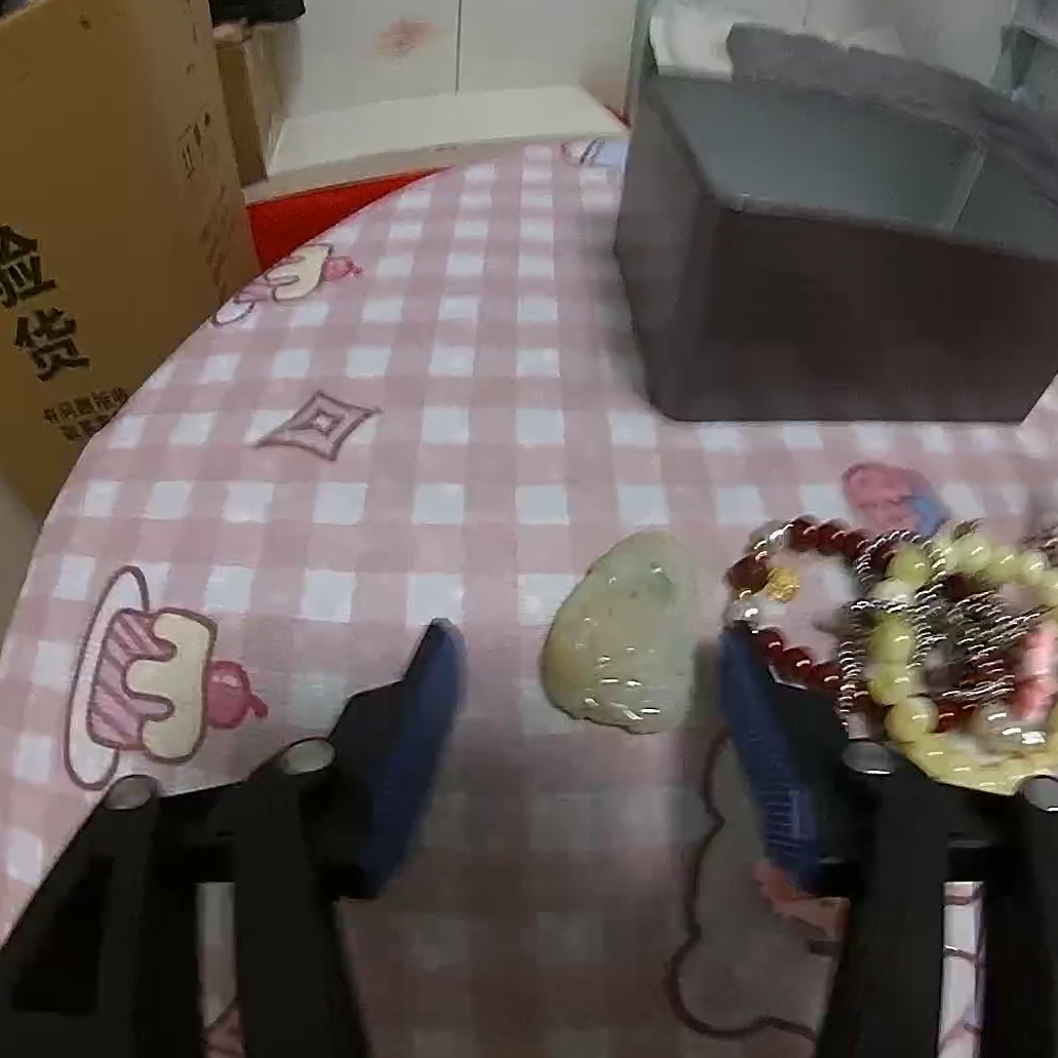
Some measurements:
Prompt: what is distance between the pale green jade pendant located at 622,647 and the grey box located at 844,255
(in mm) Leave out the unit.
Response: 97

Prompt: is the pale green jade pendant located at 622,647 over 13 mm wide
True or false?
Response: true

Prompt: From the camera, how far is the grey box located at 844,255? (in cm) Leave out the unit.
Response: 12.8

